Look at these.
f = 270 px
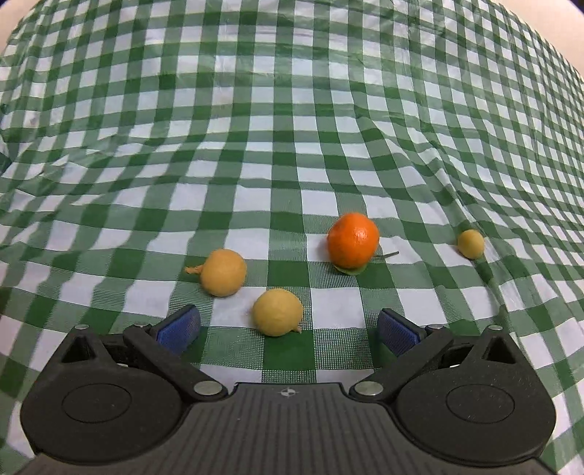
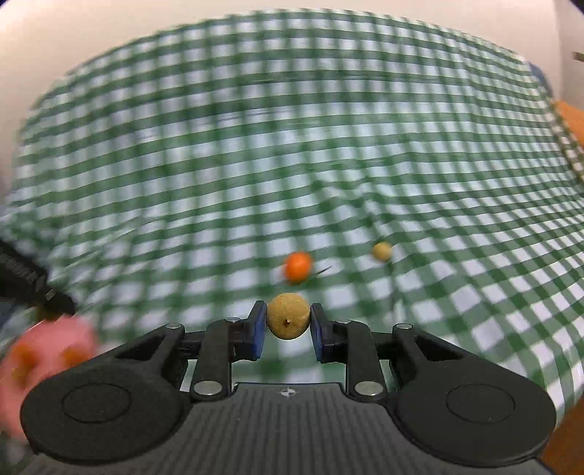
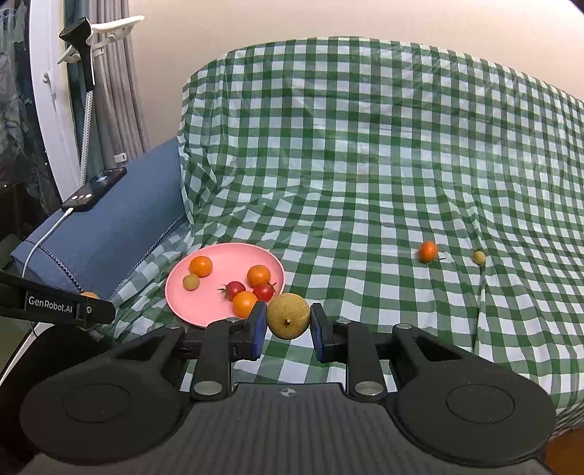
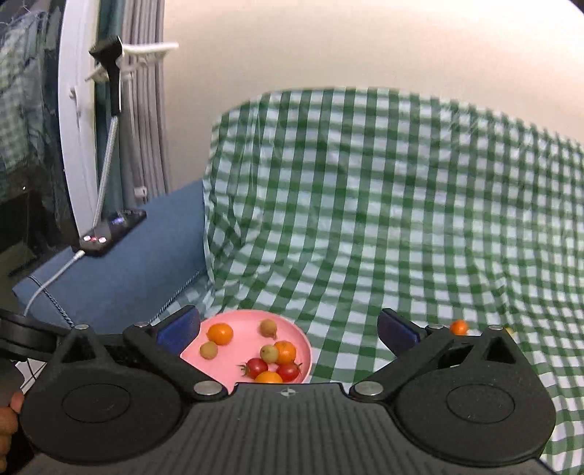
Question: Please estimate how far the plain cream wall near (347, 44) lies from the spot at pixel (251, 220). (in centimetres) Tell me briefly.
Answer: About 64.0 centimeters, straight-line.

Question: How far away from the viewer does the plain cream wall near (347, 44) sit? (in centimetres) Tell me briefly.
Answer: Approximately 68.3 centimeters.

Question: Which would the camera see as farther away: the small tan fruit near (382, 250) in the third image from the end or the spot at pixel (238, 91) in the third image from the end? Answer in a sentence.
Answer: The spot at pixel (238, 91) in the third image from the end is the more distant one.

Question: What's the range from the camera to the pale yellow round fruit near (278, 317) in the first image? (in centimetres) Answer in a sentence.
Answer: The camera is 13.8 centimeters from the pale yellow round fruit near (278, 317) in the first image.

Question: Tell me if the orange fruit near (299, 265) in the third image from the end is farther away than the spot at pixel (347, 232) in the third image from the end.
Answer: Nope.

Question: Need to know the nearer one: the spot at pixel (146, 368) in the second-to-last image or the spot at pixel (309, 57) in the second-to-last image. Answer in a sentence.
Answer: The spot at pixel (146, 368) in the second-to-last image is nearer the lens.

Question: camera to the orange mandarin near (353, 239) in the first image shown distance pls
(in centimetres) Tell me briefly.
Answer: 17.3 centimeters.

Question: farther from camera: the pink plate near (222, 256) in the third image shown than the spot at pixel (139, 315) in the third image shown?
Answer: Yep.

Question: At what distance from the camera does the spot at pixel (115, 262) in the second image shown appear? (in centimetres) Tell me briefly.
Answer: 41.6 centimeters.

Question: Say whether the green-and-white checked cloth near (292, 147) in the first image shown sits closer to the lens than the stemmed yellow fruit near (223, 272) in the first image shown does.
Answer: Nope.

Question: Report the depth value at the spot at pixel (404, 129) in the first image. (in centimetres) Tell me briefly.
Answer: It's 36.9 centimeters away.

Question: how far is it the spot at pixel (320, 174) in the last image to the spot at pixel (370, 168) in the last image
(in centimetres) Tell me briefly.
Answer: Somewhere around 13.4 centimeters.

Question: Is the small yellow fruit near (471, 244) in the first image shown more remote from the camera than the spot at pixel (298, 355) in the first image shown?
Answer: Yep.

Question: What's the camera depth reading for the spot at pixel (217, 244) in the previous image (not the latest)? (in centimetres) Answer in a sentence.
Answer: The camera is 53.8 centimeters from the spot at pixel (217, 244) in the previous image (not the latest).

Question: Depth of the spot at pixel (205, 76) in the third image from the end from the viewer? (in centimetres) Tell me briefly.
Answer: Depth: 49.9 centimeters.

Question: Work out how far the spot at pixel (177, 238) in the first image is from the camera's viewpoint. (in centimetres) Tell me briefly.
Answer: About 19.9 centimeters.

